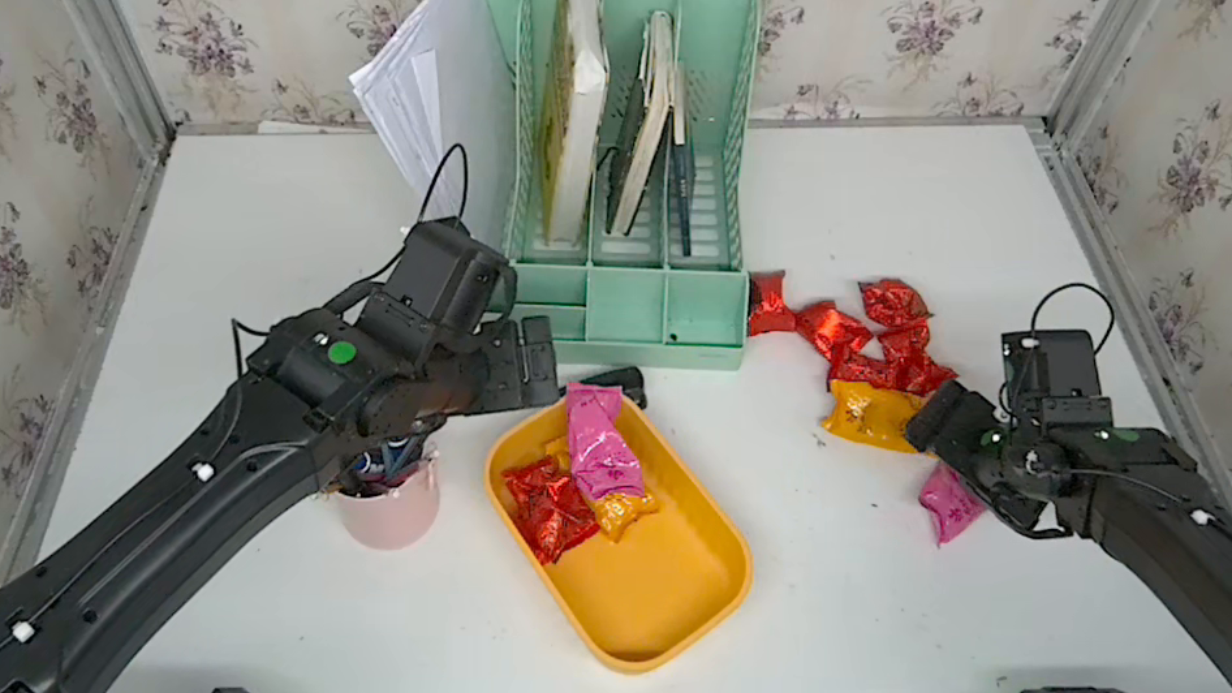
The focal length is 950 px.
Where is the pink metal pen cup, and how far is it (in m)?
(390, 513), 0.883 m
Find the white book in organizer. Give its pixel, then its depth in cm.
(580, 64), 90.9 cm
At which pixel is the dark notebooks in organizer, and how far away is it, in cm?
(653, 121), 97.8 cm
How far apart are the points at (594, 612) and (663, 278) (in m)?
0.326
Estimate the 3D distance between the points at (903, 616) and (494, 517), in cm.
37.5
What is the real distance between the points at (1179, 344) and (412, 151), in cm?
87.5
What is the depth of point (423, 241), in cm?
58.7
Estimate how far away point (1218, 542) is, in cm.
53.1
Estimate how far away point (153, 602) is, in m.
0.440
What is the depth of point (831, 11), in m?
1.161
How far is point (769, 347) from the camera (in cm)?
101.2
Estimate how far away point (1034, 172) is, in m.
1.211
